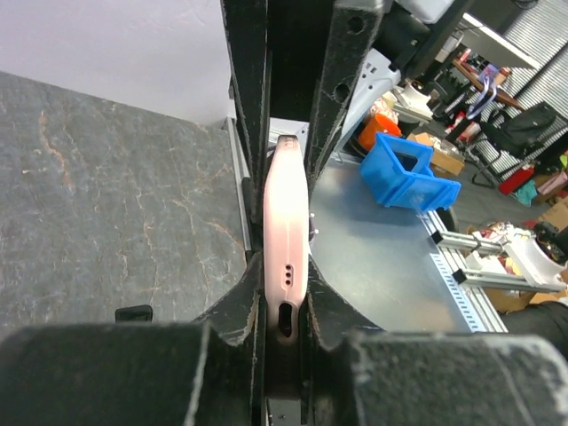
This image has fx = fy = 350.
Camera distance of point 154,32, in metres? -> Point 154,32 appears at a camera distance of 0.638 m.
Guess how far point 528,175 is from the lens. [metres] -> From the viewpoint of this photo, point 528,175 is 3.678 m away.
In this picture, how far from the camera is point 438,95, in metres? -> In this image, the depth of point 438,95 is roughly 1.795 m.
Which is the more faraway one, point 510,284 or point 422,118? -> For point 510,284 versus point 422,118, the deeper object is point 422,118.
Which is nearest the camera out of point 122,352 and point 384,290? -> Between point 122,352 and point 384,290, the one that comes first in depth is point 122,352.
